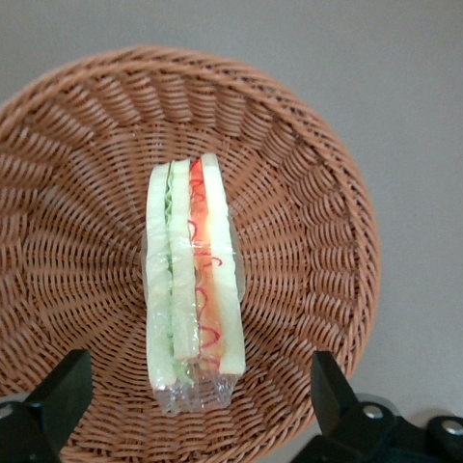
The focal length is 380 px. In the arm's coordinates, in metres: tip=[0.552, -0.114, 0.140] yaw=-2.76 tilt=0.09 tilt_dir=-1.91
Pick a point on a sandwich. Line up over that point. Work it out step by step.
Sandwich: at (191, 280)
Going straight down, the gripper lands at: (204, 341)
Error right in the image ≈ -0.006 m
Error up in the image ≈ 0.027 m
Image right, in the arm's axes = (cos(yaw), sin(yaw)) = (cos(-2.76), sin(-2.76)) = (-0.928, -0.372)
Image up, in the arm's axes = (-sin(yaw), cos(yaw)) = (0.372, -0.928)
Move = error right × image right + error up × image up = -0.006 × (-0.928, -0.372) + 0.027 × (0.372, -0.928) = (0.016, -0.023) m
New position = tip + move = (0.552, -0.114) + (0.016, -0.023) = (0.568, -0.137) m
Length of the move = √(0.016² + (-0.023)²) = 0.028 m
Lined up before the move (within 0.02 m)? 0.028 ≥ 0.02, so no
